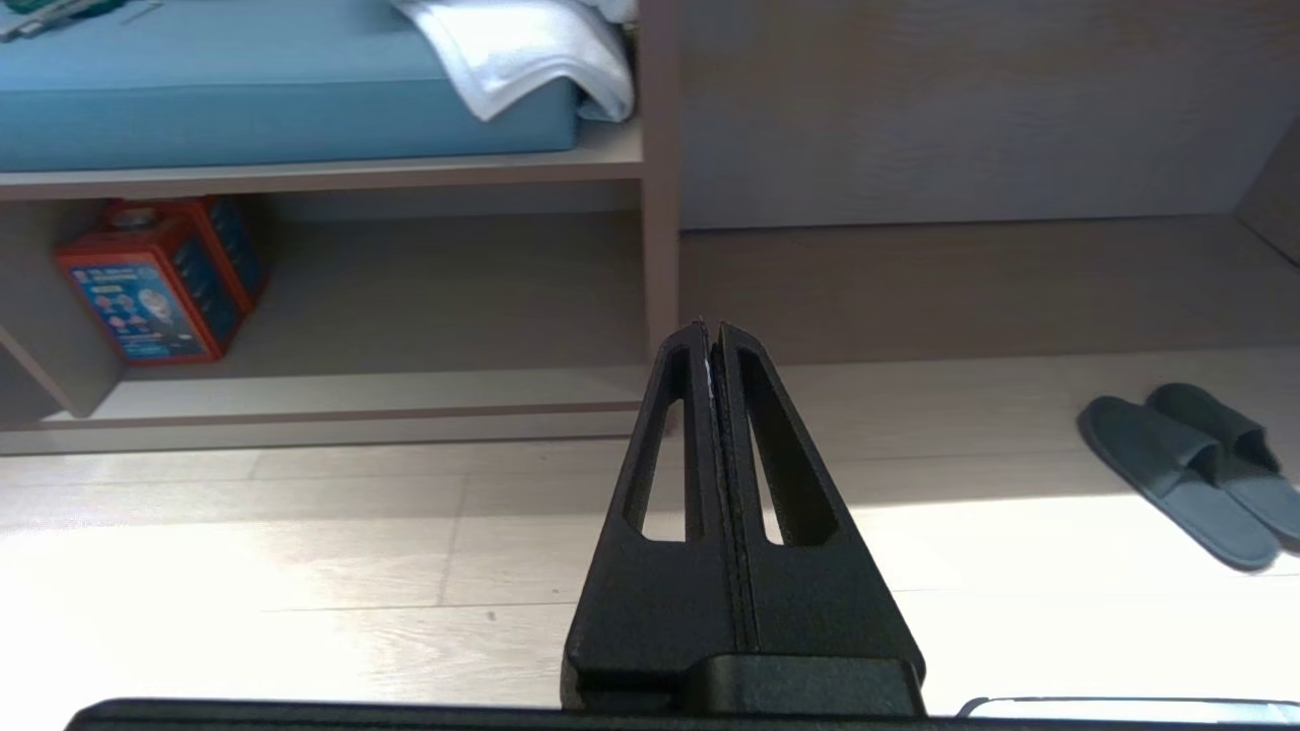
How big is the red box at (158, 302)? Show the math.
Real span ≈ 19.9 cm
Endpoints: (118, 230), (192, 362)
Apparent span = sqrt((192 - 118)^2 + (362 - 230)^2) = 151 px
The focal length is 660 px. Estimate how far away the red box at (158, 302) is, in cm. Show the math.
Depth = focal length * real span / apparent span = 660 * 19.9 / 151 = 87.0 cm
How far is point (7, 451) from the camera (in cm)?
93.7
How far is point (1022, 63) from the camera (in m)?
1.112
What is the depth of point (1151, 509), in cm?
85.5
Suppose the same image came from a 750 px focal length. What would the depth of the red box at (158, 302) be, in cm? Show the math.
Depth = focal length * real span / apparent span = 750 * 19.9 / 151 = 98.8 cm
